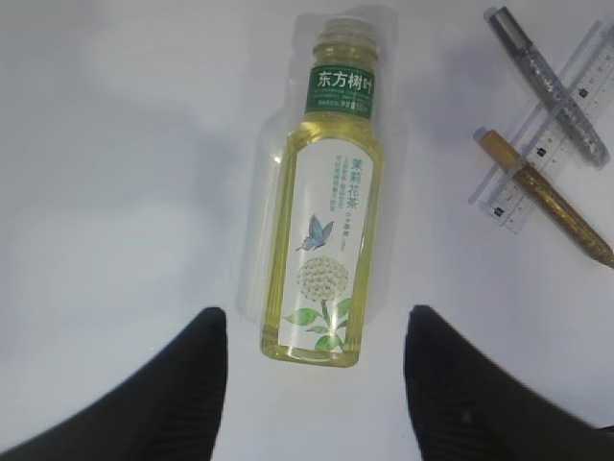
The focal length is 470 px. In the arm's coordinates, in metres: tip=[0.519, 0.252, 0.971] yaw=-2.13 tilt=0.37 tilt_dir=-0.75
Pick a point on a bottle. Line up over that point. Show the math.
Bottle: at (326, 211)
Spot straight below the gripper: (294, 271)
Error right in the image ≈ 0.017 m
Error up in the image ≈ 0.033 m
Image right, in the arm's axes = (cos(yaw), sin(yaw)) = (cos(-2.13), sin(-2.13)) = (-0.531, -0.848)
Image up, in the arm's axes = (-sin(yaw), cos(yaw)) = (0.848, -0.531)
Move = error right * image right + error up * image up = 0.017 * (-0.531, -0.848) + 0.033 * (0.848, -0.531) = (0.019, -0.032) m
Goal = tip + move = (0.519, 0.252) + (0.019, -0.032) = (0.538, 0.220) m
Distance to move = sqrt(0.019^2 + (-0.032)^2) = 0.037 m
Lined up before the move (within 0.02 m)? 0.037 >= 0.02, so no
